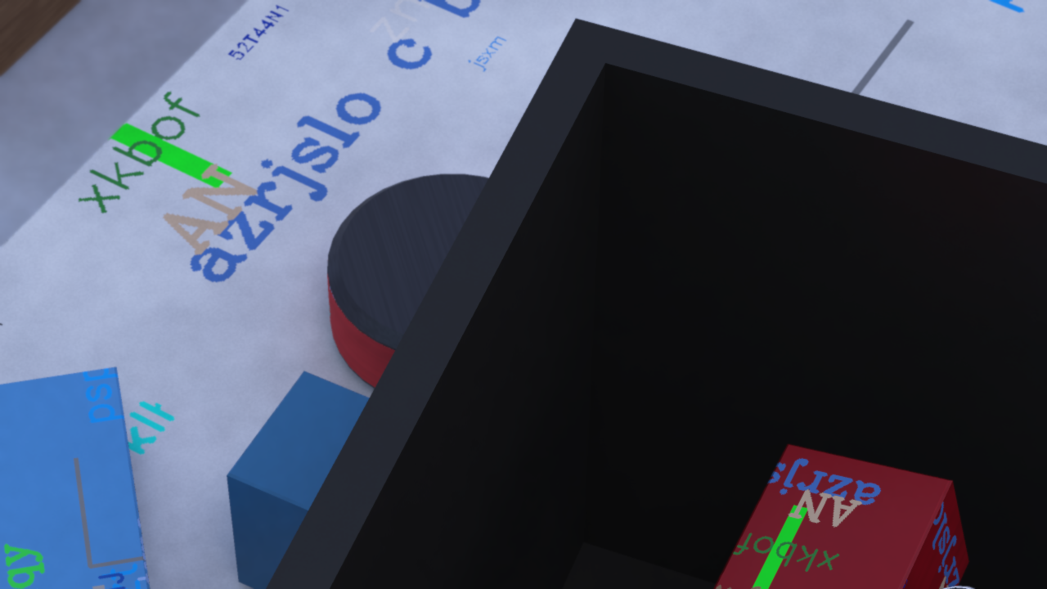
Pixel (256, 296) to pixel (355, 411), how far in centimetres?
12.1 centimeters
Pixel (428, 491) to pixel (827, 315), how far in centimetres?
15.0 centimeters
Pixel (322, 151) to pixel (847, 464), how far in centimetres?
34.6 centimeters
What is the depth value of pixel (256, 296) in centimetres?
99.0 centimeters
For this image, determine the depth of pixel (355, 411). Answer in centimetres.
88.2 centimeters
